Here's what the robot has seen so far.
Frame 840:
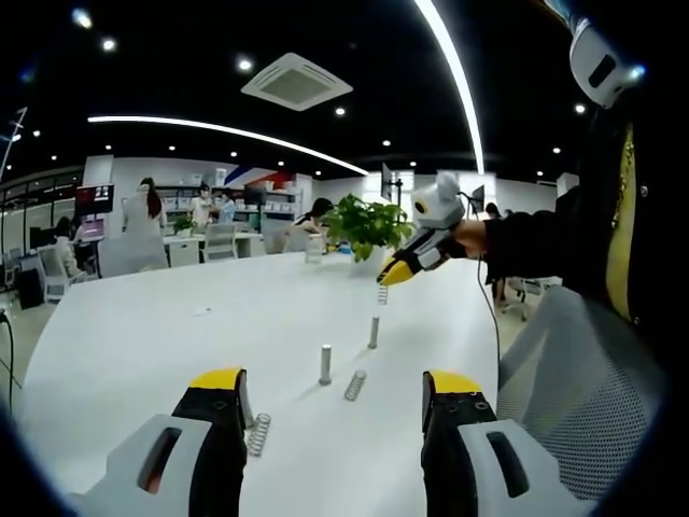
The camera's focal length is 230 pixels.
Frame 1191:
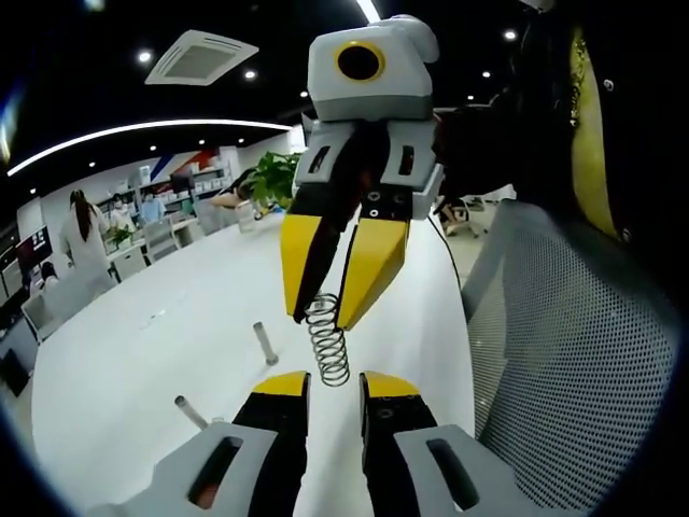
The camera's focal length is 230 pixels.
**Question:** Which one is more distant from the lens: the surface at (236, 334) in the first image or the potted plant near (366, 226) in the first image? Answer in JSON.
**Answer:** {"result": "potted plant near (366, 226) in the first image"}

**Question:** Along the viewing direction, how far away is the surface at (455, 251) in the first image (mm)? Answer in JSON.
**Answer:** {"result_mm": 351}

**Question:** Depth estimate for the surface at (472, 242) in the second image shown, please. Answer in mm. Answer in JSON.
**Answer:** {"result_mm": 2648}

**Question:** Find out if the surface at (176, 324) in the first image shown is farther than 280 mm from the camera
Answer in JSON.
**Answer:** {"result": true}

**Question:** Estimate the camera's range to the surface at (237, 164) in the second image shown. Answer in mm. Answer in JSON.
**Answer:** {"result_mm": 5920}

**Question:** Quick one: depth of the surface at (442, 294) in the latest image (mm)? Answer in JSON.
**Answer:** {"result_mm": 339}

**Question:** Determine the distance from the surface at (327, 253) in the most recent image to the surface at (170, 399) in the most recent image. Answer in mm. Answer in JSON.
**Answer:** {"result_mm": 277}

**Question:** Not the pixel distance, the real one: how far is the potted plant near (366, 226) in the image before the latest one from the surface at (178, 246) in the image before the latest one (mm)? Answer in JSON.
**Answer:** {"result_mm": 2559}

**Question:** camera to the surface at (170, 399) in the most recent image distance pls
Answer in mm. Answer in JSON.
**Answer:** {"result_mm": 188}

